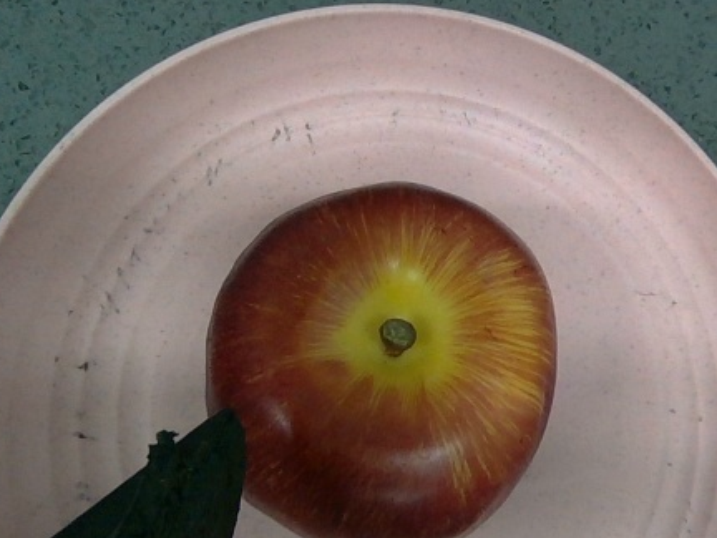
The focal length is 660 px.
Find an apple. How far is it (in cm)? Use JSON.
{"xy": [380, 344], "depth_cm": 12.2}
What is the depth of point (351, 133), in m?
0.202
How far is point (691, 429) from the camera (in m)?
0.202
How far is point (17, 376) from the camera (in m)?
0.162
